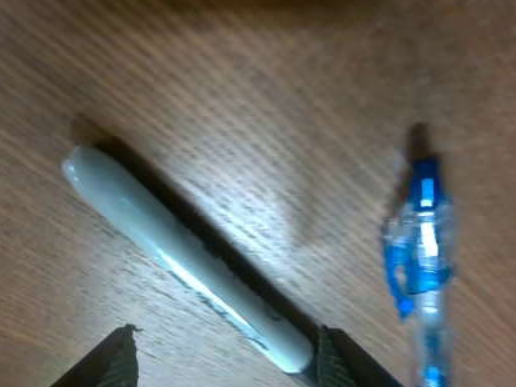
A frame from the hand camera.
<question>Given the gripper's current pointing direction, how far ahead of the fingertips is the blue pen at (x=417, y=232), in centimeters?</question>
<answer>Around 1.1 centimeters</answer>
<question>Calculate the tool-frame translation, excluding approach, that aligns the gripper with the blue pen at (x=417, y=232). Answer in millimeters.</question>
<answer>44 millimeters right; 25 millimeters up</answer>
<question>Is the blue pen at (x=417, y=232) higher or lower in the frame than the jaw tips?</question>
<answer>Higher</answer>
